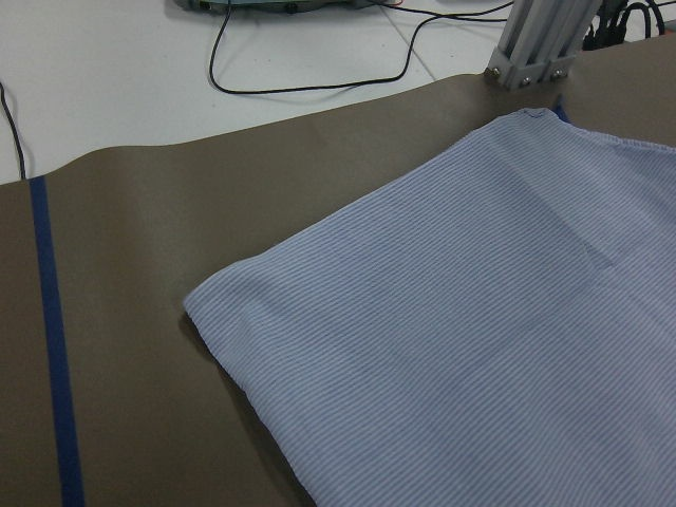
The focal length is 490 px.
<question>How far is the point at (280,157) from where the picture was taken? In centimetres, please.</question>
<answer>36.5 cm</answer>
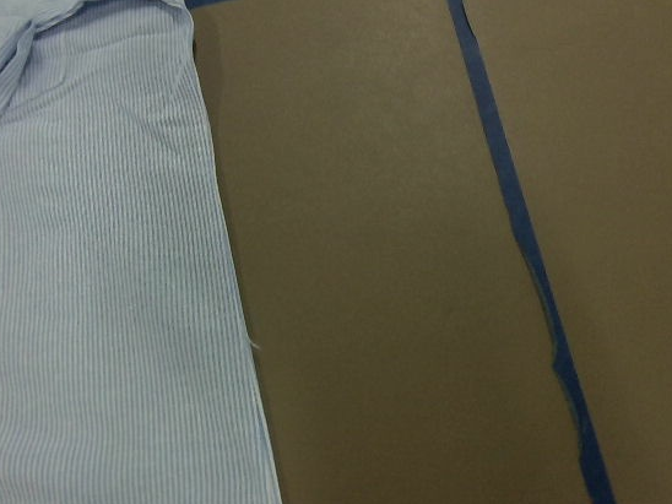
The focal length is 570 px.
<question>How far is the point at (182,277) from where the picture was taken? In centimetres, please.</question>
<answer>29.0 cm</answer>
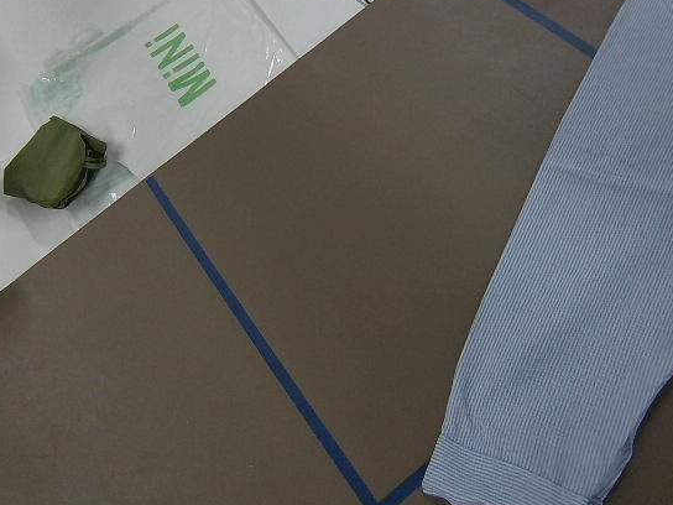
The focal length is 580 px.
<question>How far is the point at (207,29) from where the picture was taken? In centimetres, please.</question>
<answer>83.0 cm</answer>
